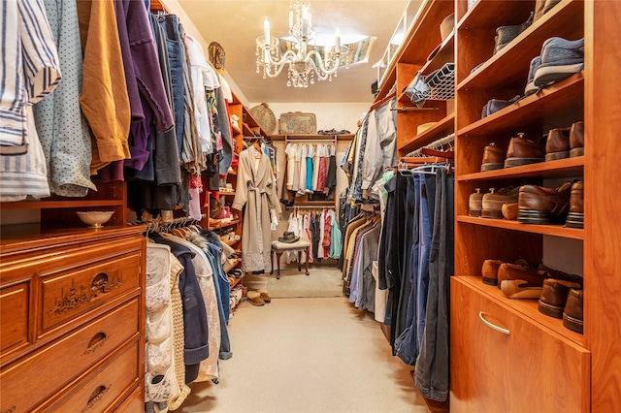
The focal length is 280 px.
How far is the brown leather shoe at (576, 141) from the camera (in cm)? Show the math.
Edge pixels: (576, 122), (576, 156)
Physical size across the line of sight ≈ 8.6 cm
Size in pixels = 156 - 122 = 34 px
Depth = focal length * physical size / size in pixels = 280 * 8.6 / 34 = 70.8 cm
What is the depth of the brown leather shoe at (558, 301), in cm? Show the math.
Edge pixels: (563, 280), (552, 317)
Physical size across the line of sight ≈ 10.7 cm
Size in pixels = sqrt((563 - 552)^2 + (317 - 280)^2) = 39 px
Depth = focal length * physical size / size in pixels = 280 * 10.7 / 39 = 76.8 cm
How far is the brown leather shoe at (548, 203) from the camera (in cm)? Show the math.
Edge pixels: (518, 203), (569, 203)
Physical size across the line of sight ≈ 14.7 cm
Size in pixels = 569 - 518 = 51 px
Depth = focal length * physical size / size in pixels = 280 * 14.7 / 51 = 80.7 cm
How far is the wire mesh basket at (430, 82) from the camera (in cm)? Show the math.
Edge pixels: (403, 90), (454, 90)
Physical size across the line of sight ≈ 26.8 cm
Size in pixels = 454 - 403 = 51 px
Depth = focal length * physical size / size in pixels = 280 * 26.8 / 51 = 147.1 cm
